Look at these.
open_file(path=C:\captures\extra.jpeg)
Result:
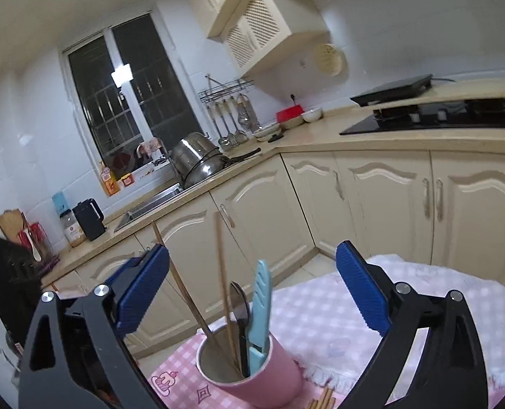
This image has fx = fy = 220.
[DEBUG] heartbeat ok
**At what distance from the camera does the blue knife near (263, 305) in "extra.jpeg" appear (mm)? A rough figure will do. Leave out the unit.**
178

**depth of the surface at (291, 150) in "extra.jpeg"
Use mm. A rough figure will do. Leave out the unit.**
1044

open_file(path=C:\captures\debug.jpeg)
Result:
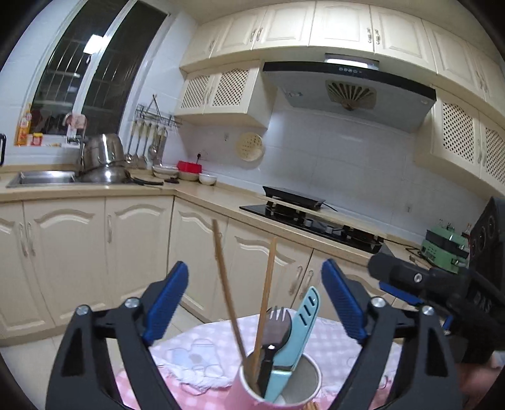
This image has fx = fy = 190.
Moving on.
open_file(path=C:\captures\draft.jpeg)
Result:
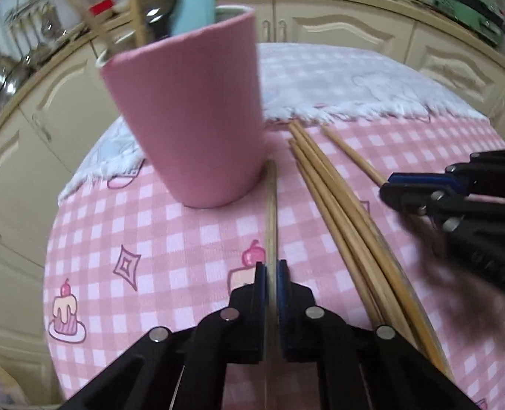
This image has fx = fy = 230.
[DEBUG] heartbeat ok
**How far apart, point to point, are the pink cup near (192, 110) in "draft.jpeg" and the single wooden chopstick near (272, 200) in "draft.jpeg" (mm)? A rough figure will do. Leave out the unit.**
81

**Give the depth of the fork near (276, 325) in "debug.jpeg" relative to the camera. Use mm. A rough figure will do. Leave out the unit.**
170

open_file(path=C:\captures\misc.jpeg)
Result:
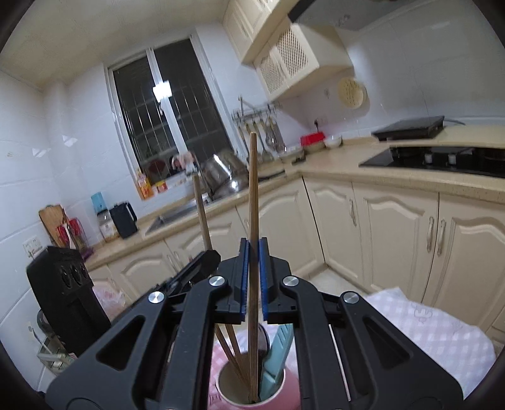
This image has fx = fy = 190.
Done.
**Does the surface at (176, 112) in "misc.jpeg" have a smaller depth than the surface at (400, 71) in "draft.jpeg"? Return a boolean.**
false

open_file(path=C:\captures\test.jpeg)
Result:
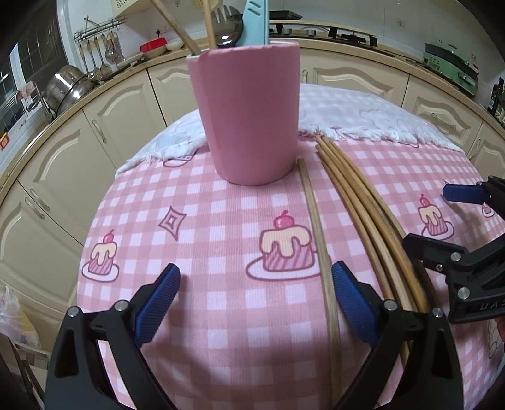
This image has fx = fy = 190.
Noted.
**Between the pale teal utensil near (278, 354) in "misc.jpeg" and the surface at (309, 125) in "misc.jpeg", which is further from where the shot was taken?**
surface at (309, 125) in "misc.jpeg"

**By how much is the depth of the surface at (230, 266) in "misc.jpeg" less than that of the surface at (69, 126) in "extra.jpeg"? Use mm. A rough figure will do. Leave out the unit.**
1000

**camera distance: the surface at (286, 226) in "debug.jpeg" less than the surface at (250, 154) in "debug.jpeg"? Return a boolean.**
true

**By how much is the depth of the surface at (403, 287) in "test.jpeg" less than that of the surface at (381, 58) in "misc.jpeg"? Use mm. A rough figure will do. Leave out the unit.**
650

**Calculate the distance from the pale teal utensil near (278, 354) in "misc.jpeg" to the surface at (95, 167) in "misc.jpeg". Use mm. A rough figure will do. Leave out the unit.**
1739

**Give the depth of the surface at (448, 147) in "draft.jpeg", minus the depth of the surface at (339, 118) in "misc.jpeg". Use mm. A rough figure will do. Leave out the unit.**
-1186

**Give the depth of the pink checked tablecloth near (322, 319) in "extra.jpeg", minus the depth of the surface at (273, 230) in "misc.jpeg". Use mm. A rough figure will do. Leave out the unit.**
-860

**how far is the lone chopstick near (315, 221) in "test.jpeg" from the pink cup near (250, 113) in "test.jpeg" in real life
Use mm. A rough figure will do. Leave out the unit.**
87

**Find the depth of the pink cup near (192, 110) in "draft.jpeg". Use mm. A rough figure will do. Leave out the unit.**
89

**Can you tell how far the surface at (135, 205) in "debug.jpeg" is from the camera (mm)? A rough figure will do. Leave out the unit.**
859

